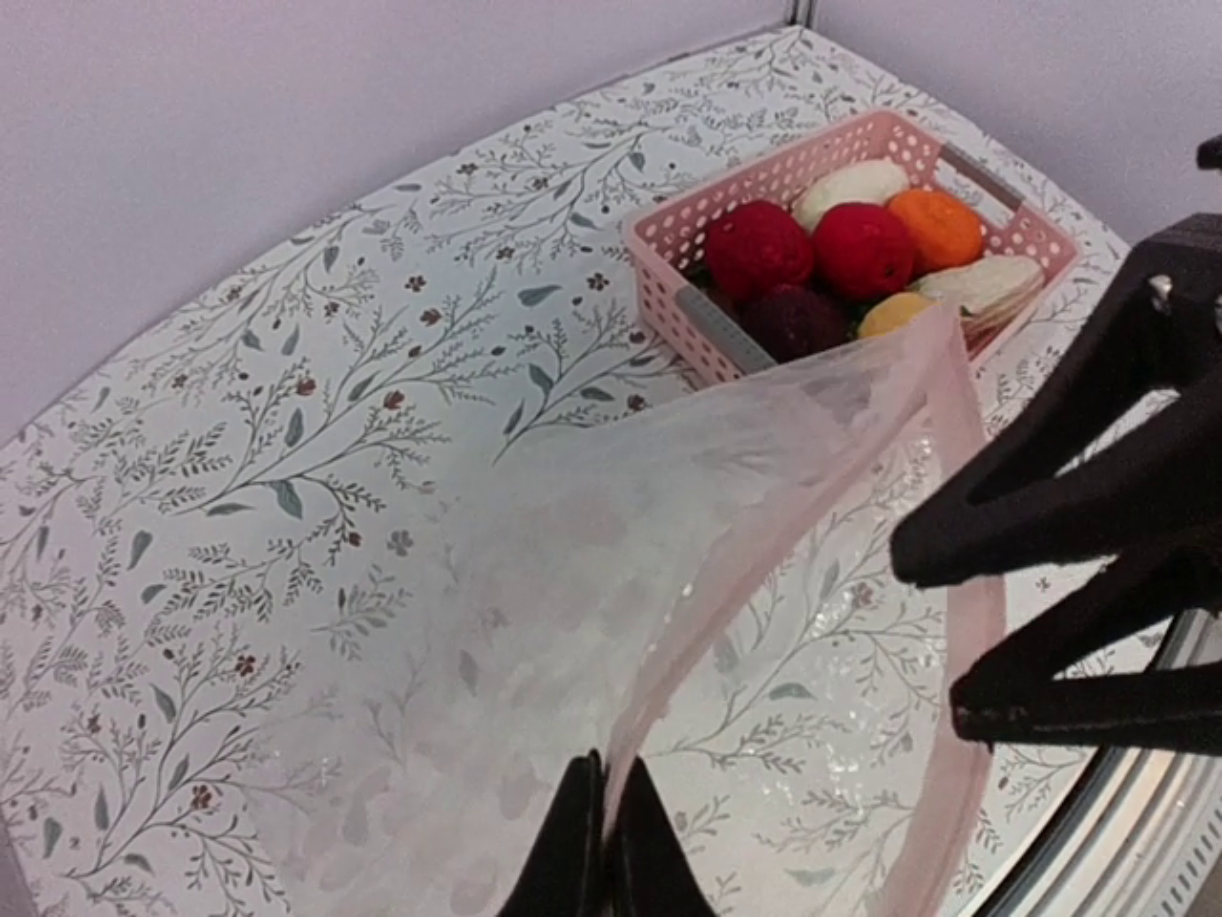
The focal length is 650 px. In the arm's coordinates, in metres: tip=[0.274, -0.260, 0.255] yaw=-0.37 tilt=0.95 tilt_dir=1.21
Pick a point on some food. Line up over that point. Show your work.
Food: at (821, 249)
Spot straight below the gripper: (615, 778)
Error right in the image ≈ 0.146 m
Error up in the image ≈ 0.320 m
Image right, in the arm's axes = (cos(yaw), sin(yaw)) = (cos(-0.37), sin(-0.37)) = (0.932, -0.362)
Image up, in the arm's axes = (-sin(yaw), cos(yaw)) = (0.362, 0.932)
Move = error right · image right + error up · image up = 0.146 · (0.932, -0.362) + 0.320 · (0.362, 0.932) = (0.252, 0.245) m
New position = tip + move = (0.274, -0.260) + (0.252, 0.245) = (0.526, -0.015) m
Length of the move = √(0.252² + 0.245²) = 0.351 m
Already lined up (within 0.02 m)? 0.351 ≥ 0.02, so no
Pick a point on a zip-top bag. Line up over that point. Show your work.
Zip-top bag: at (554, 574)
Spot straight below the gripper: (615, 778)
Error right in the image ≈ -0.034 m
Error up in the image ≈ 0.115 m
Image right, in the arm's axes = (cos(yaw), sin(yaw)) = (cos(-0.37), sin(-0.37)) = (0.932, -0.362)
Image up, in the arm's axes = (-sin(yaw), cos(yaw)) = (0.362, 0.932)
Move = error right · image right + error up · image up = -0.034 · (0.932, -0.362) + 0.115 · (0.362, 0.932) = (0.010, 0.119) m
New position = tip + move = (0.274, -0.260) + (0.010, 0.119) = (0.284, -0.141) m
Length of the move = √(0.010² + 0.119²) = 0.119 m
Already lined up (within 0.02 m)? 0.119 ≥ 0.02, so no
